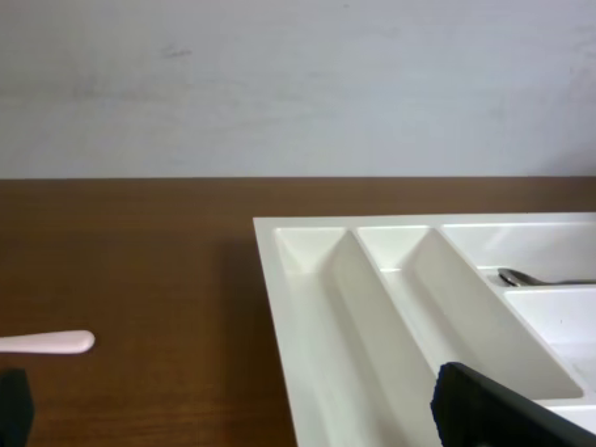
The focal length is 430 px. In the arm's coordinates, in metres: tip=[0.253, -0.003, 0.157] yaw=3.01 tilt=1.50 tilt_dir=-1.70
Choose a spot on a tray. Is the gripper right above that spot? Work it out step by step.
Tray: at (393, 302)
Going straight down, the gripper lands: below the image
Gap right in the image ≈ 0.119 m
Gap up in the image ≈ 0.184 m
Image right, in the arm's axes = (cos(yaw), sin(yaw)) = (cos(3.01), sin(3.01)) = (-0.991, 0.131)
Image up, in the arm's axes = (-sin(yaw), cos(yaw)) = (-0.131, -0.991)
Move = gap right * image right + gap up * image up = 0.119 * (-0.991, 0.131) + 0.184 * (-0.131, -0.991) = (-0.142, -0.167) m
Target = tip + move = (0.253, -0.003) + (-0.142, -0.167) = (0.111, -0.170) m
Distance to move = sqrt((-0.142)^2 + (-0.167)^2) = 0.219 m
Lined up (within 0.02 m)? 0.219 >= 0.02, so no
